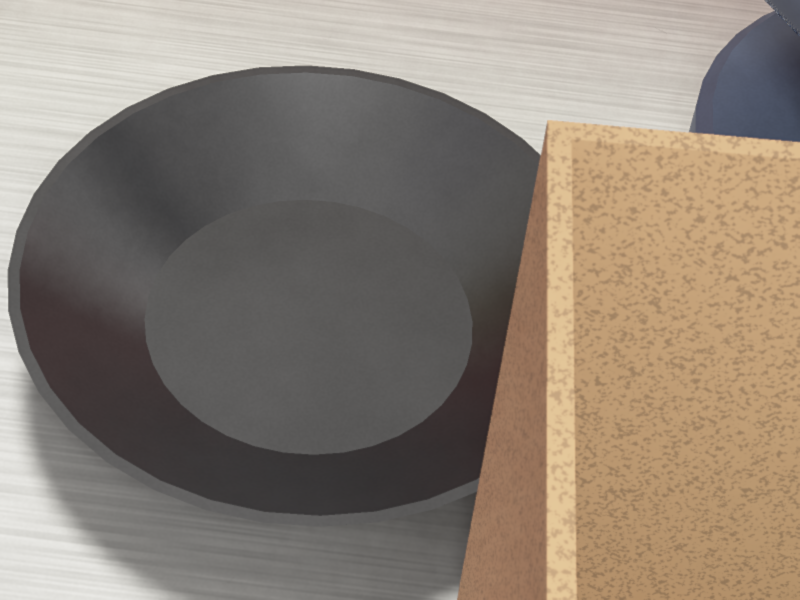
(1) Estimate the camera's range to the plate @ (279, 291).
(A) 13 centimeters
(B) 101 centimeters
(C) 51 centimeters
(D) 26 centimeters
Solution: C
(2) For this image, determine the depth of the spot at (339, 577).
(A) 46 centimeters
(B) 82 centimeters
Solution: A
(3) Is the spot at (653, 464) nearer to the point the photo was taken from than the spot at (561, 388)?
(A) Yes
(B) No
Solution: B
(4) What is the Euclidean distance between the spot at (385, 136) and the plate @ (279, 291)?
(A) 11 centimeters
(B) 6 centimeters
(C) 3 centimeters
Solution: B
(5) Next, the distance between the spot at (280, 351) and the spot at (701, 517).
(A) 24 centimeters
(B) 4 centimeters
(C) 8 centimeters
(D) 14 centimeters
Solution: D
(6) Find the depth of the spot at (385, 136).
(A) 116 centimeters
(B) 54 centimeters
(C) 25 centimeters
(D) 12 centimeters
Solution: B
